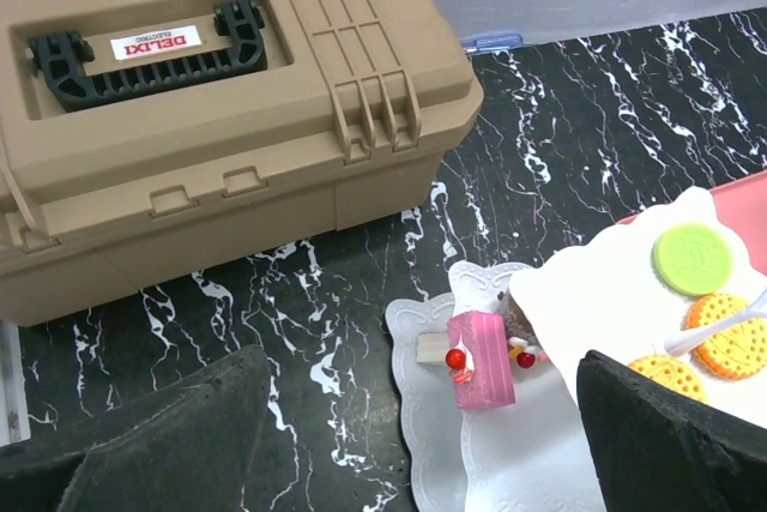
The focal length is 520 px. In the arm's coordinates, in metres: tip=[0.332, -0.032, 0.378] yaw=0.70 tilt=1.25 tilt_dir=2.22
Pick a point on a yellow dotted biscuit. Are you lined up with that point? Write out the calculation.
Yellow dotted biscuit: at (732, 354)
Spot straight below the gripper: (362, 450)
Offset right in the picture ~ 0.182 m
Offset up in the picture ~ 0.032 m
Picture right, in the arm's axes = (cos(yaw), sin(yaw)) = (cos(0.70), sin(0.70)) = (0.765, 0.644)
Picture up, in the arm's axes = (-sin(yaw), cos(yaw)) = (-0.644, 0.765)
Move = offset right * picture right + offset up * picture up = 0.182 * (0.765, 0.644) + 0.032 * (-0.644, 0.765) = (0.119, 0.142) m
Target = tip + move = (0.332, -0.032) + (0.119, 0.142) = (0.451, 0.110) m
Length of the move = sqrt(0.119**2 + 0.142**2) = 0.185 m
Lined up (within 0.02 m)? 0.185 >= 0.02, so no
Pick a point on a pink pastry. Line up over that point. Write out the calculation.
Pink pastry: at (475, 329)
Spot straight below the gripper: (362, 450)
Offset right in the picture ~ 0.066 m
Offset up in the picture ~ 0.070 m
Picture right, in the arm's axes = (cos(yaw), sin(yaw)) = (cos(0.70), sin(0.70)) = (0.765, 0.644)
Picture up, in the arm's axes = (-sin(yaw), cos(yaw)) = (-0.644, 0.765)
Move = offset right * picture right + offset up * picture up = 0.066 * (0.765, 0.644) + 0.070 * (-0.644, 0.765) = (0.005, 0.096) m
Target = tip + move = (0.332, -0.032) + (0.005, 0.096) = (0.337, 0.064) m
Length of the move = sqrt(0.005**2 + 0.096**2) = 0.096 m
Lined up already (within 0.02 m)? 0.096 >= 0.02, so no
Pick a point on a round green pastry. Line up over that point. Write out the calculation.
Round green pastry: at (690, 248)
Spot straight below the gripper: (362, 450)
Offset right in the picture ~ 0.170 m
Offset up in the picture ~ 0.093 m
Picture right, in the arm's axes = (cos(yaw), sin(yaw)) = (cos(0.70), sin(0.70)) = (0.765, 0.644)
Picture up, in the arm's axes = (-sin(yaw), cos(yaw)) = (-0.644, 0.765)
Move = offset right * picture right + offset up * picture up = 0.170 * (0.765, 0.644) + 0.093 * (-0.644, 0.765) = (0.070, 0.181) m
Target = tip + move = (0.332, -0.032) + (0.070, 0.181) = (0.402, 0.149) m
Length of the move = sqrt(0.070**2 + 0.181**2) = 0.194 m
Lined up already (within 0.02 m)? 0.194 >= 0.02, so no
